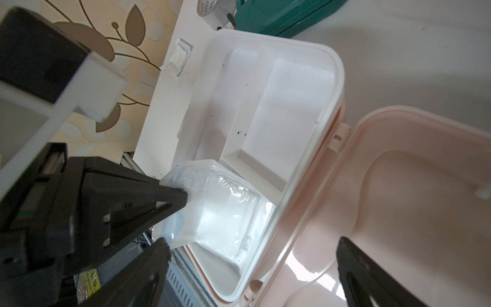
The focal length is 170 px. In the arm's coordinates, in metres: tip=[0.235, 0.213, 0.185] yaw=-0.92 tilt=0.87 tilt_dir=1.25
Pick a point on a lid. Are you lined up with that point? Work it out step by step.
Lid: pixel (399, 193)
Going straight down, the gripper lands at: (291, 229)
Gap right in the picture ≈ 0.078 m
Gap up in the picture ≈ 0.028 m
Picture right, in the arm's axes = (cos(yaw), sin(yaw)) = (cos(-0.92), sin(-0.92)) = (0.606, -0.796)
Picture up, in the arm's axes = (-sin(yaw), cos(yaw)) = (0.796, 0.606)
Move = gap right × picture right + gap up × picture up = 0.078 × (0.606, -0.796) + 0.028 × (0.796, 0.606) = (0.070, -0.045) m
Target = tip + move = (0.235, 0.213) + (0.070, -0.045) = (0.305, 0.168) m
Length of the move = √(0.070² + (-0.045)²) = 0.083 m
Lined up (within 0.02 m)? 0.083 ≥ 0.02, so no
